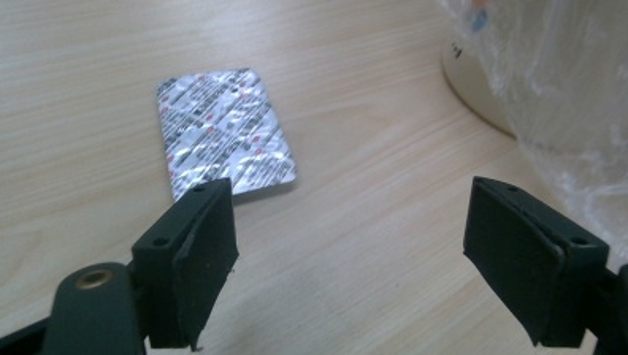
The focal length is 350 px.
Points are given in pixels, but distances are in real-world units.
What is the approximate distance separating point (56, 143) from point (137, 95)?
4.8cm

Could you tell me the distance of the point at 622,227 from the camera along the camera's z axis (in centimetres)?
17.2

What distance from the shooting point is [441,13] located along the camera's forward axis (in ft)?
0.94

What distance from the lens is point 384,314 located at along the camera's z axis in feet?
0.47

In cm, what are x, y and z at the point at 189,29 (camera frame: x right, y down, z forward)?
(-8.6, -10.2, 23.7)

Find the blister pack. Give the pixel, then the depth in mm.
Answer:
(222, 132), 179 mm

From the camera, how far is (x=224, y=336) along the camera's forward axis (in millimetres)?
133

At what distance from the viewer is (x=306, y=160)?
0.606 feet

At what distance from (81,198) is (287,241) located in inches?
3.83

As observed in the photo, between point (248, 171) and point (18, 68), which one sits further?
point (18, 68)

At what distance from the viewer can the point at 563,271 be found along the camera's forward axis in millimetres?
65

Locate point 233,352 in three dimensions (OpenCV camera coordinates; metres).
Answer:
(-0.030, 0.066, 0.130)

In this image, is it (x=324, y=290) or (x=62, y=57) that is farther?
(x=62, y=57)

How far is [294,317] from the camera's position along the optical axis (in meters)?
0.14

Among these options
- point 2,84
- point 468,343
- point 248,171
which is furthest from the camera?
point 2,84

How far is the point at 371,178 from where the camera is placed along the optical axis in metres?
0.18

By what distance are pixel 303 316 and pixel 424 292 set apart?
54 mm

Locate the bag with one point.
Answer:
(566, 89)

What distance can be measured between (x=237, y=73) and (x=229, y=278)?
0.12 meters
